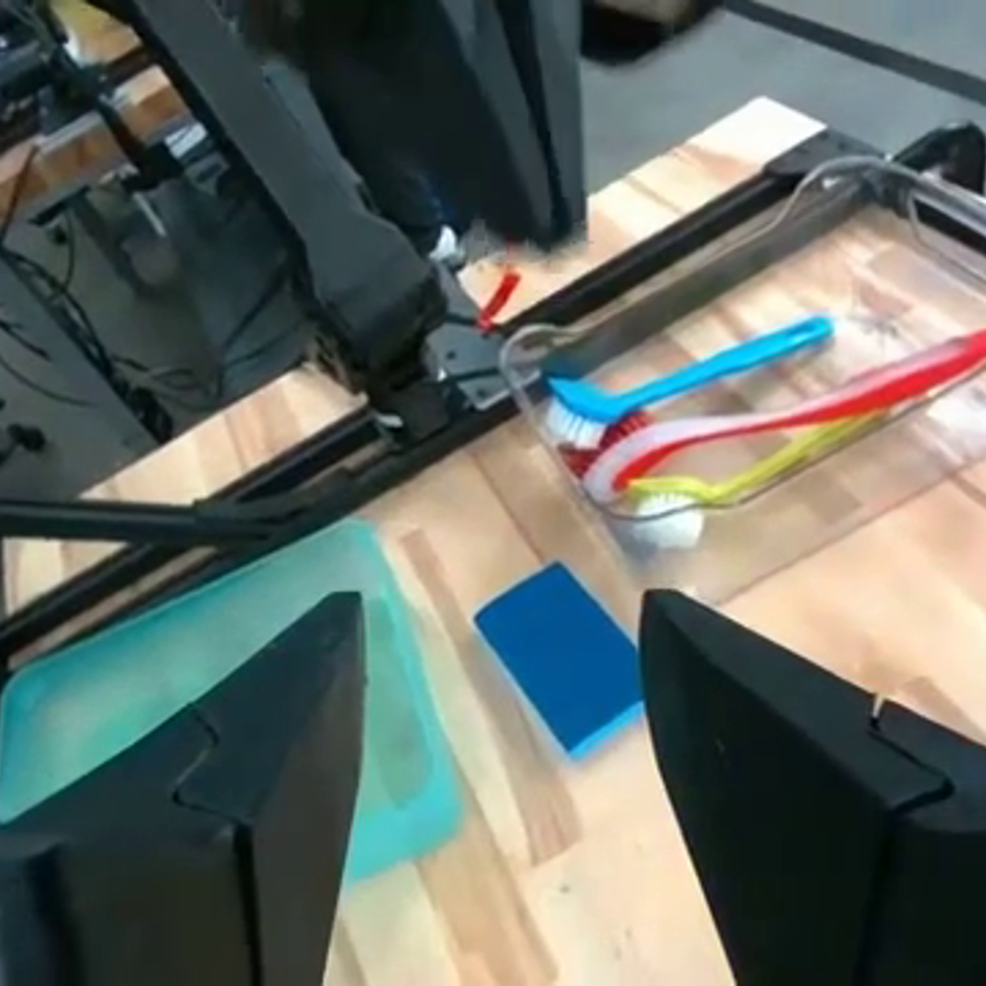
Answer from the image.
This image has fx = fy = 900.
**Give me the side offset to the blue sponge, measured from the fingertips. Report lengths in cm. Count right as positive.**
5.5

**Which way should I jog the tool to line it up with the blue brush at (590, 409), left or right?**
right

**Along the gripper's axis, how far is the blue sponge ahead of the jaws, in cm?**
34.1

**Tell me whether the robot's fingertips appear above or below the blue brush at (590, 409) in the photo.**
below

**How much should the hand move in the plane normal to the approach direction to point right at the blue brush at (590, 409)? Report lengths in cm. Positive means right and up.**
(8.1, -9.0)

